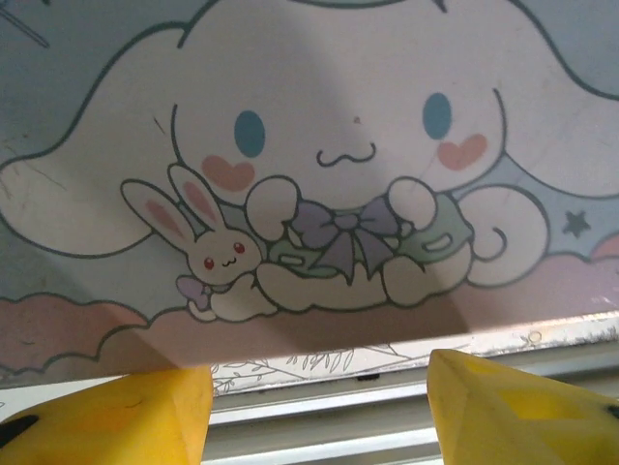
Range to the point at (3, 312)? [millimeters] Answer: 73 mm.
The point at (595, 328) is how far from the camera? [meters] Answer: 0.167 m.
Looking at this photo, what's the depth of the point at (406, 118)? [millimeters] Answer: 69 mm.
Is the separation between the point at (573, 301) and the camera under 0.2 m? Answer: Yes.
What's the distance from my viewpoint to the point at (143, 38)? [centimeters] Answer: 6.3 cm.
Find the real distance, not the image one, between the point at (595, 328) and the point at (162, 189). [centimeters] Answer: 19.0 cm.
